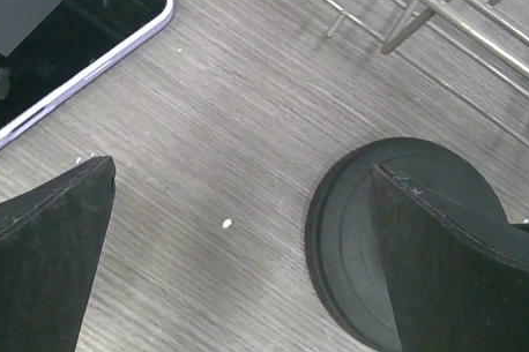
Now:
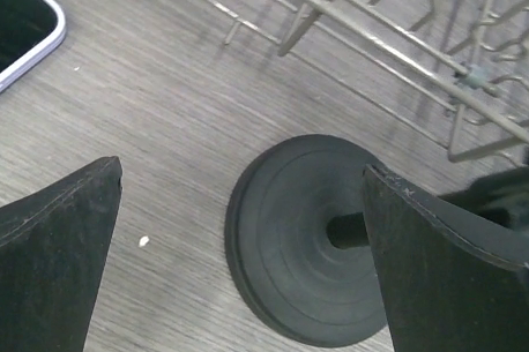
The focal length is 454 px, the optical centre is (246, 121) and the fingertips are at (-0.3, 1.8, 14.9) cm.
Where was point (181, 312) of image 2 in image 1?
[255, 297]
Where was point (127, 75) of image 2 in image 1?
[226, 60]
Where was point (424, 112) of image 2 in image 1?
out of view
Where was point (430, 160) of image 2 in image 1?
out of view
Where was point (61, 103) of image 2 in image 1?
[163, 81]
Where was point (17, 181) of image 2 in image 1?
[118, 152]
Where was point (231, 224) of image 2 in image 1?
[313, 219]
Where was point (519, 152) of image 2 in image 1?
out of view
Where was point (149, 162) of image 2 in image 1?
[239, 147]
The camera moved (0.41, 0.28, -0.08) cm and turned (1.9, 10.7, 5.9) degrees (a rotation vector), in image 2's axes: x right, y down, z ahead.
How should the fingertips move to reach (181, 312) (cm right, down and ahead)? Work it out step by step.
Match in image 1: (255, 297)
Lens distortion: small
Corrected for the turn = (255, 297) rotated by (-1.9, -10.7, -5.9) degrees = (189, 319)
Disparity in x = 189 − 181 = 8 px, too small to triangulate
Depth ≈ 21.6 cm
Right of the camera = (x − centre x) × depth ÷ focal length = (181 − 246) × 21.6 ÷ 454 = -3.1 cm
Down from the camera = (y − centre y) × depth ÷ focal length = (312 − 121) × 21.6 ÷ 454 = 9.1 cm
Offset = (right, down, depth) − fingertips = (-3.1, 9.1, 21.6) − (-0.3, 1.8, 14.9) = (-2.8, 7.3, 6.7) cm
If I closed now, would that point be between the fingertips? no
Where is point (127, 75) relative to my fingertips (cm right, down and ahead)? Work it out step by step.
Match in image 1: (226, 60)
Lens distortion: small
Corrected for the turn = (226, 60) rotated by (-1.9, -10.7, -5.9) degrees = (134, 81)
Disparity in x = 134 − 127 = 7 px, too small to triangulate
Depth ≈ 24.3 cm
Right of the camera = (x − centre x) × depth ÷ focal length = (127 − 246) × 24.3 ÷ 454 = -6.4 cm
Down from the camera = (y − centre y) × depth ÷ focal length = (75 − 121) × 24.3 ÷ 454 = -2.5 cm
Offset = (right, down, depth) − fingertips = (-6.4, -2.5, 24.3) − (-0.3, 1.8, 14.9) = (-6.1, -4.3, 9.4) cm
If I closed now, would that point be between the fingertips? no
